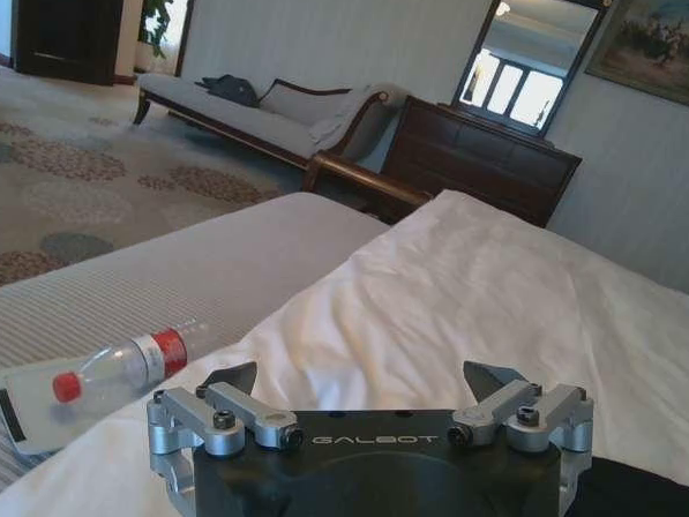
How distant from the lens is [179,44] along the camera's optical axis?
3.85 m

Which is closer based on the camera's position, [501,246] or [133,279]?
[133,279]

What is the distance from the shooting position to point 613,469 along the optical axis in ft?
1.46

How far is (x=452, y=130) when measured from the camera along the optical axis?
2869mm

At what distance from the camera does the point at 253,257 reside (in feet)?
3.40

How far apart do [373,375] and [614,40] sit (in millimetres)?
3201

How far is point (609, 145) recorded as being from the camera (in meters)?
2.98

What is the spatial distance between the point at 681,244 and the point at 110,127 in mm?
3816

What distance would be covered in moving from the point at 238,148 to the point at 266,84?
54.7 cm

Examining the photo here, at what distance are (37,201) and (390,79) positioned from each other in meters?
2.41

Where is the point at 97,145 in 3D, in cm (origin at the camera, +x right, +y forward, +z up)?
(-142.9, 260.3, 65.2)

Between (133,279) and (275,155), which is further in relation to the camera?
(275,155)

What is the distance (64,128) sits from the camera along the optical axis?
2675mm

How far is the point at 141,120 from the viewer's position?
10.784 feet

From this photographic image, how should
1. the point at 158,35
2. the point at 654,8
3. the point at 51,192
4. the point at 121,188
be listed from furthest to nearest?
the point at 158,35 > the point at 654,8 > the point at 121,188 > the point at 51,192

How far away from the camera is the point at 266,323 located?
518mm

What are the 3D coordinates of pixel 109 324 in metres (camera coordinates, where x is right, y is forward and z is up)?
(-0.357, 0.680, -0.101)

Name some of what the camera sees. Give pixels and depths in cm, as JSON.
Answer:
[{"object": "striped grey bench", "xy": [139, 284], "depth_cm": 79.8}, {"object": "plastic bottle", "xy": [114, 371], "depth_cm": 54.0}]
